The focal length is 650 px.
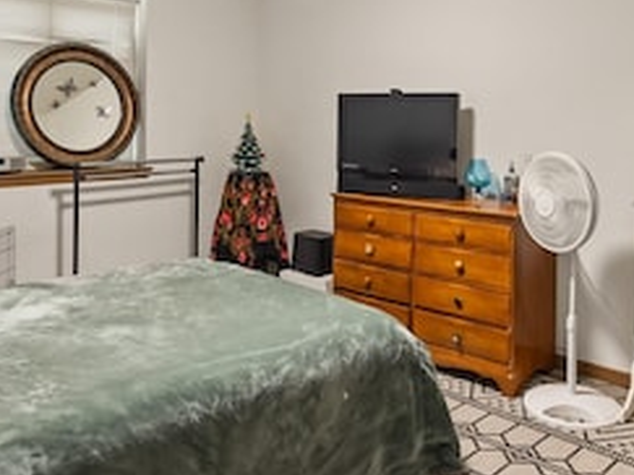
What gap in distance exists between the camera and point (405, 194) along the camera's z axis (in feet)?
12.8

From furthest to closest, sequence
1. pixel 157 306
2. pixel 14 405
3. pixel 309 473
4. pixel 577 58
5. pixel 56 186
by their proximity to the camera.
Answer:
pixel 56 186, pixel 577 58, pixel 157 306, pixel 309 473, pixel 14 405

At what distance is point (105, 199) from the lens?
4.54m

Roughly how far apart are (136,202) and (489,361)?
2.64 m

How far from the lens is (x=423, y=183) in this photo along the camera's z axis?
3.84 metres

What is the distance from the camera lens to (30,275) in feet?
14.1

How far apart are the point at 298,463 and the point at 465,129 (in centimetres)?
241

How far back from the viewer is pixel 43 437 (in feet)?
5.56

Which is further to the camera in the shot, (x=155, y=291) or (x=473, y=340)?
(x=473, y=340)

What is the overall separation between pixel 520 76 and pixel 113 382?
274 cm

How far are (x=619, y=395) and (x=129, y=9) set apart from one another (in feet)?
13.0

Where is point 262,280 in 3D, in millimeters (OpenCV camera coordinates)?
(-226, 158, 2972)

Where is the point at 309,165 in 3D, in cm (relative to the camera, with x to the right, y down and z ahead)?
(-4, -59, 499)

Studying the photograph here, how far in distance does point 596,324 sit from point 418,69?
6.09 ft

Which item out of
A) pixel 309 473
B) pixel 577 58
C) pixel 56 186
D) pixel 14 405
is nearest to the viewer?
pixel 14 405

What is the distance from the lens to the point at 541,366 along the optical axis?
3.67 m

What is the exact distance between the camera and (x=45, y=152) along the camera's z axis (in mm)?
4222

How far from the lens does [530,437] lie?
9.83 ft

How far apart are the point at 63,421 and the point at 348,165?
282 centimetres

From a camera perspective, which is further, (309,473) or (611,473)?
(611,473)

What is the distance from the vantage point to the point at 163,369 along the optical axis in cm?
202

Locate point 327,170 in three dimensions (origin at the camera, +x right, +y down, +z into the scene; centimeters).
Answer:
(10, -53, 486)

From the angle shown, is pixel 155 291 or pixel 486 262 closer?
pixel 155 291
